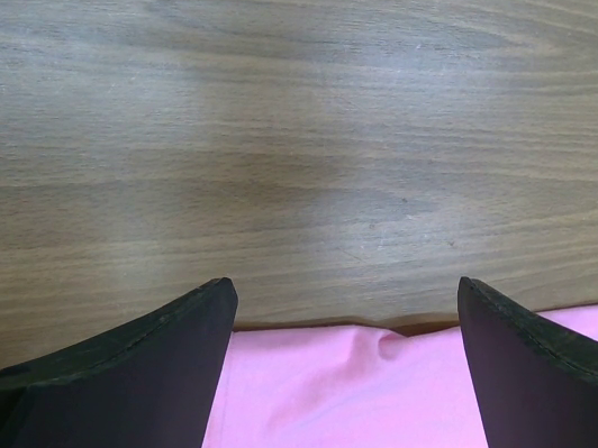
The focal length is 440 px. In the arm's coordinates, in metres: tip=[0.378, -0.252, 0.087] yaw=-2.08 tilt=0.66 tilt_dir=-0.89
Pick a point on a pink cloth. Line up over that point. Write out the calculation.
Pink cloth: pixel (349, 412)
Where the gripper would land: (311, 235)
Offset right in the image: about 0.018 m
Offset up in the image: about -0.108 m
Image right, in the arm's axes = (cos(yaw), sin(yaw)) = (cos(-2.08), sin(-2.08)) = (-0.487, -0.873)
Image up, in the arm's axes = (-sin(yaw), cos(yaw)) = (0.873, -0.487)
Move = offset right * image right + offset up * image up = 0.018 * (-0.487, -0.873) + (-0.108) * (0.873, -0.487) = (-0.103, 0.037) m
Goal = tip + move = (0.378, -0.252) + (-0.103, 0.037) = (0.275, -0.215) m
Distance to move = sqrt((-0.103)^2 + 0.037^2) = 0.109 m
Lined up before moving (within 0.02 m)? 0.109 >= 0.02, so no
